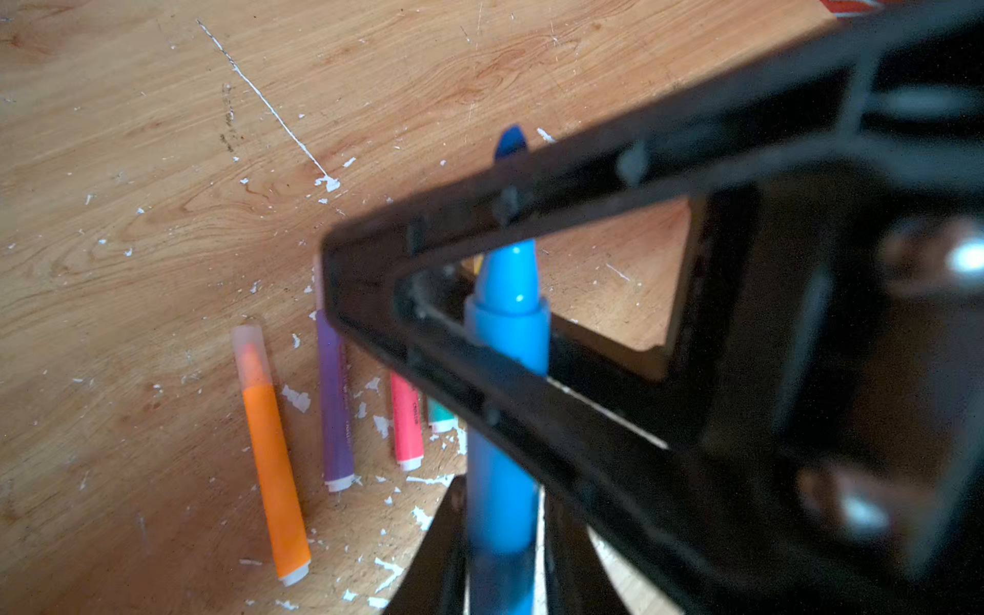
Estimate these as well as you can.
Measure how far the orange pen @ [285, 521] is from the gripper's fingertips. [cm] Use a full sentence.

Distance from the claw tips to the orange pen @ [285, 521] is estimated at 15.9cm.

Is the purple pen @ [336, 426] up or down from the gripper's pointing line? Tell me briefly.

Shift down.

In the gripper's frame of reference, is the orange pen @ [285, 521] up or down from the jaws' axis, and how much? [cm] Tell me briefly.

Shift 9.6cm down.

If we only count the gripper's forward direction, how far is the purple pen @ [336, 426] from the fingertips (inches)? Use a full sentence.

To be level with the purple pen @ [336, 426], the gripper must still advance 3.4in.

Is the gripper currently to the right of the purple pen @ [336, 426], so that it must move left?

Yes

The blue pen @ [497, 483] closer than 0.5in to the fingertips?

No

